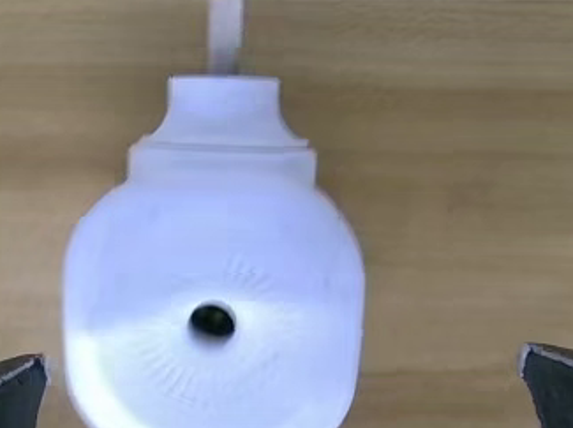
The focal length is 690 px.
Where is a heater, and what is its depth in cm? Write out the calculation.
Pixel: (214, 333)
Opposite edges: (76, 228), (349, 228)
Apparent span = 349 - 76 = 273 px
Actual span ≈ 4.7 cm
Depth = focal length · actual span / apparent span = 690 · 4.7 / 273 = 11.9 cm
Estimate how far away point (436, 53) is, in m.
0.143
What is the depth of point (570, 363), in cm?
9.2
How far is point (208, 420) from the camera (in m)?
0.115
